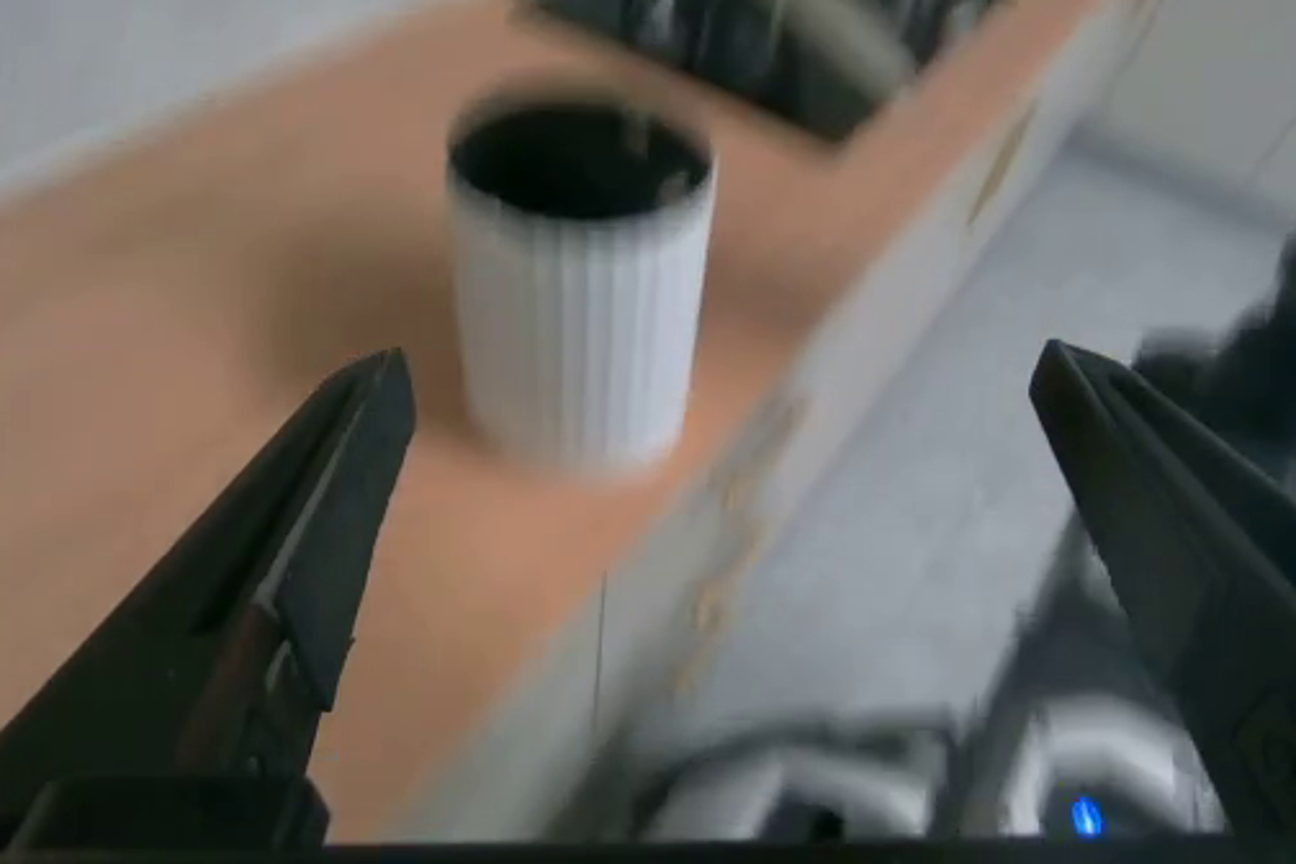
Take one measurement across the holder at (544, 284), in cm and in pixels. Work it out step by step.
Real size ≈ 13.2 cm
Edges: (456, 284), (703, 284)
Apparent size = 703 − 456 = 247 px
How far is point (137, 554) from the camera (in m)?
0.49
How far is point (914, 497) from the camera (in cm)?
134.3
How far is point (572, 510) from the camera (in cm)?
52.8
